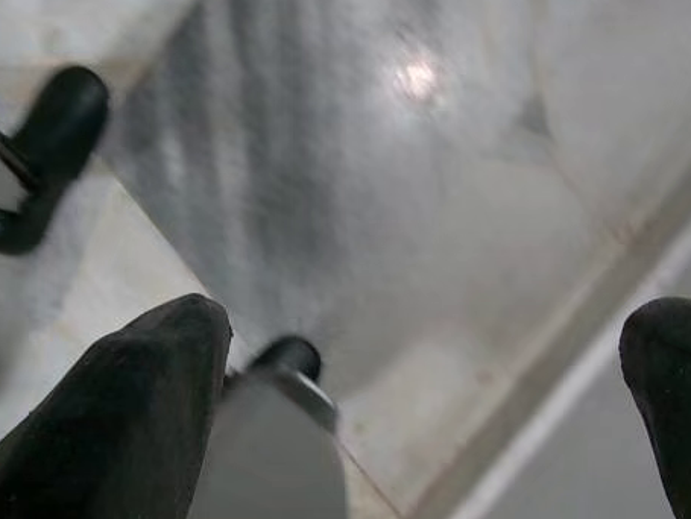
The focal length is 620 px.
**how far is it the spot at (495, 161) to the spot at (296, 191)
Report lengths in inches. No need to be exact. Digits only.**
8

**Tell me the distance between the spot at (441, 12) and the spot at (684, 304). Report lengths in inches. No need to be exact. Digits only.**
23

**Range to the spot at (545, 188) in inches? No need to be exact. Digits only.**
25

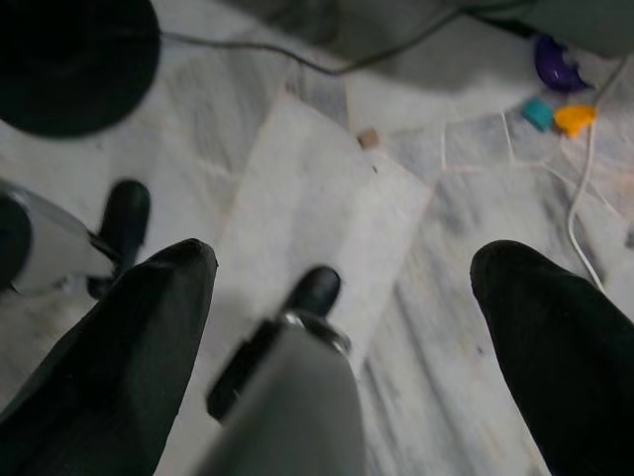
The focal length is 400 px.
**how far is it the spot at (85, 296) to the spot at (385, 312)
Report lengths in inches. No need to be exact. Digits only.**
19

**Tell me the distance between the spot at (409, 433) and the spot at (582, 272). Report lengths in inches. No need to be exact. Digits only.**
15

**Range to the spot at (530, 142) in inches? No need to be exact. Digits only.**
25

